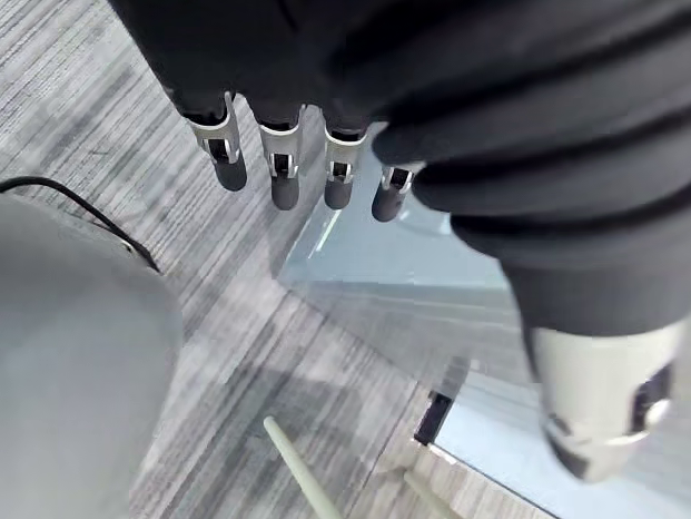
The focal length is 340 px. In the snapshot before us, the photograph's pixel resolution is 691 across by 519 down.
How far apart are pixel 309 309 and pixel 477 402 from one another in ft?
1.567

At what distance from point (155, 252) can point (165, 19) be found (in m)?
0.548

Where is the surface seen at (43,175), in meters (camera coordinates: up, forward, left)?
(0.120, 0.492, 0.431)

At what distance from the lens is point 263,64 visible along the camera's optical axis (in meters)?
0.072

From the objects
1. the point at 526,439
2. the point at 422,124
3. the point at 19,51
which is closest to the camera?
the point at 422,124

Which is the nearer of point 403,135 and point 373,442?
point 403,135

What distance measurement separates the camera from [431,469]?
0.784 metres

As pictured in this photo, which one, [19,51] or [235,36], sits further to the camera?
[19,51]

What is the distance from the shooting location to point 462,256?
0.939ft

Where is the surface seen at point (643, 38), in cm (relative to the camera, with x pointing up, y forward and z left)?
(2.7, 4.1, -3.7)

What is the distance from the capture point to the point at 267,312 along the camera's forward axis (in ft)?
2.041

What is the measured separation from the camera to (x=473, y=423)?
78.0 cm

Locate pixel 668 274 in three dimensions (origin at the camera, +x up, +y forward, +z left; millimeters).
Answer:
(-3, 68, -67)

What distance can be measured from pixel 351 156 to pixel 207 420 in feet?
1.904

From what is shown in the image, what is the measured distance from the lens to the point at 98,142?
0.522 m

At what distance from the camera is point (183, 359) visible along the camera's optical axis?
56.2cm

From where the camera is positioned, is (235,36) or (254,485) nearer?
(235,36)

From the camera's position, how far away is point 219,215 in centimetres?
59.1

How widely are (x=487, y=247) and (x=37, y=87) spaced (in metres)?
0.685

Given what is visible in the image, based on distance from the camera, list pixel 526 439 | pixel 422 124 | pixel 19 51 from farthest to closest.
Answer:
pixel 526 439 → pixel 19 51 → pixel 422 124

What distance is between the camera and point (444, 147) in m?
0.061

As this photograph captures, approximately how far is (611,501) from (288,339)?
60.4 cm
